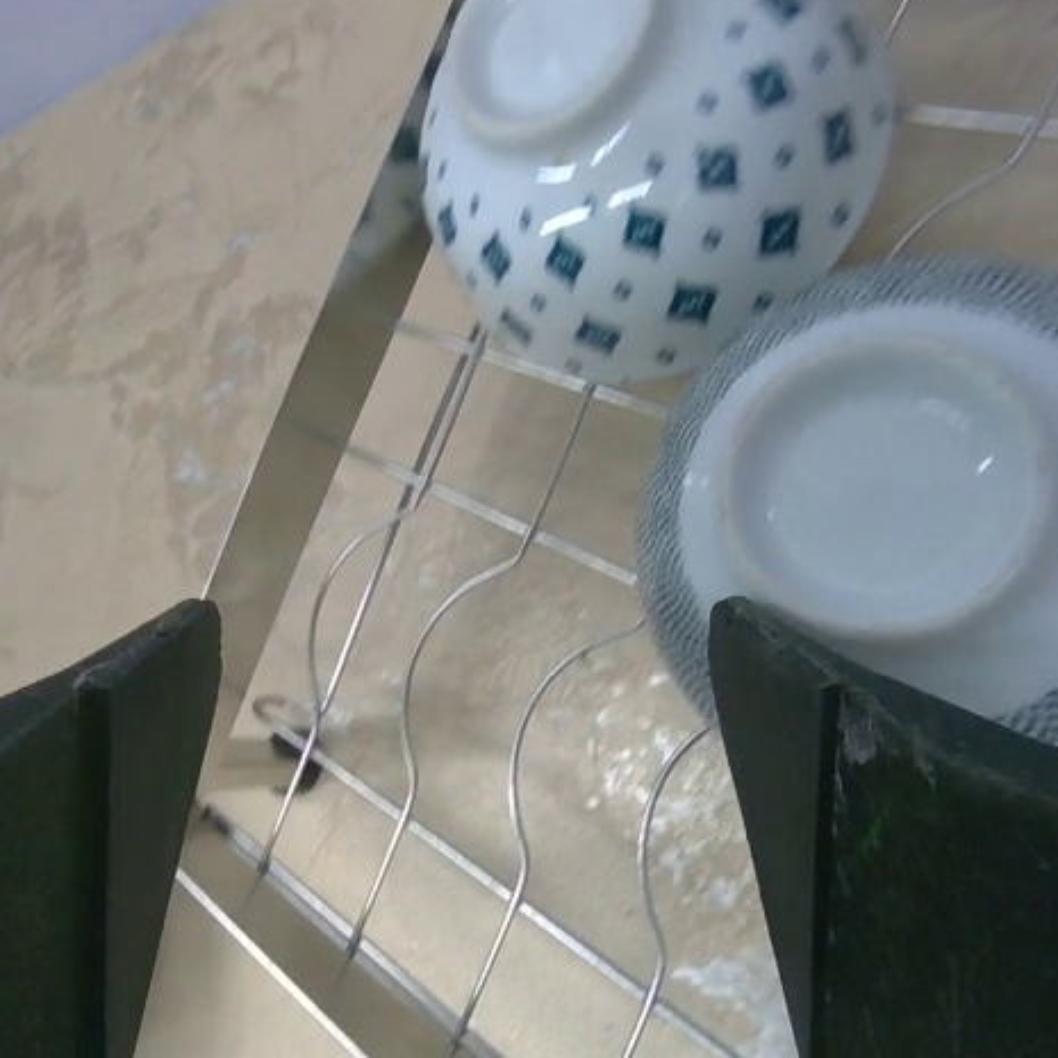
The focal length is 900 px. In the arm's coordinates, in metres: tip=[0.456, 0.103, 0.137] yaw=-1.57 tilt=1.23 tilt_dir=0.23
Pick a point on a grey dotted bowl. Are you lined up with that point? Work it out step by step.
Grey dotted bowl: at (1034, 296)
Going straight down, the gripper lands at: (702, 680)
Error right in the image: about 0.090 m
Error up in the image: about 0.051 m
Image right, in the arm's axes = (cos(yaw), sin(yaw)) = (cos(-1.57), sin(-1.57)) = (0.001, -1.000)
Image up, in the arm's axes = (-sin(yaw), cos(yaw)) = (1.000, 0.001)
Move = error right * image right + error up * image up = 0.090 * (0.001, -1.000) + 0.051 * (1.000, 0.001) = (0.051, -0.090) m
Target = tip + move = (0.456, 0.103) + (0.051, -0.090) = (0.507, 0.013) m
Distance to move = sqrt(0.051^2 + (-0.090)^2) = 0.103 m
Lined up (within 0.02 m)? 0.103 >= 0.02, so no
